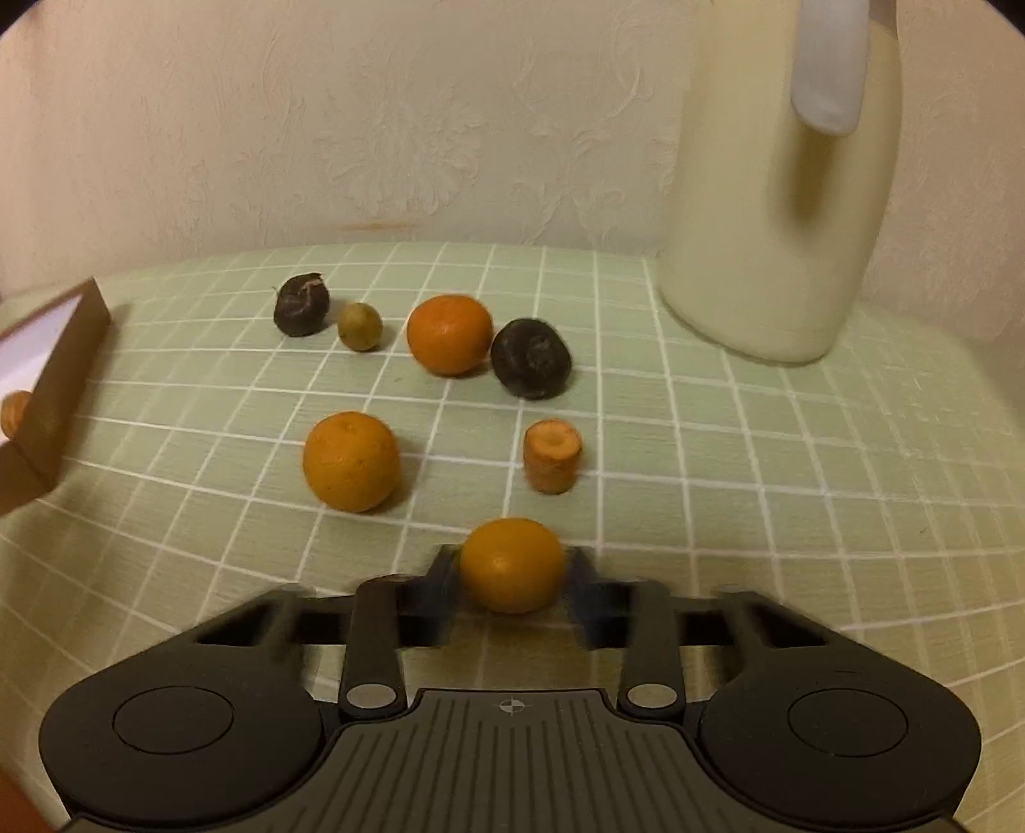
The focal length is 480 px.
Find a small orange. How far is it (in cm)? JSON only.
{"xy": [512, 566], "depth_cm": 12.4}
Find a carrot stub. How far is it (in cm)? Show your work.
Location: (552, 455)
Edge pixels: (552, 419), (552, 494)
Apparent span = 494 - 419 = 75 px
True span ≈ 3.0 cm
Depth = focal length · true span / apparent span = 480 · 3.0 / 75 = 19.2 cm
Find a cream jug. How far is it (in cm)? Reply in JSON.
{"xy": [769, 224], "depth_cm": 19.4}
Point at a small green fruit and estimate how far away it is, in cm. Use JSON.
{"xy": [359, 327], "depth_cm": 24.3}
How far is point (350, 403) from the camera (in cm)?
23.2
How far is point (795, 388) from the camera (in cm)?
24.1
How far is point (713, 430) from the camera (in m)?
0.220
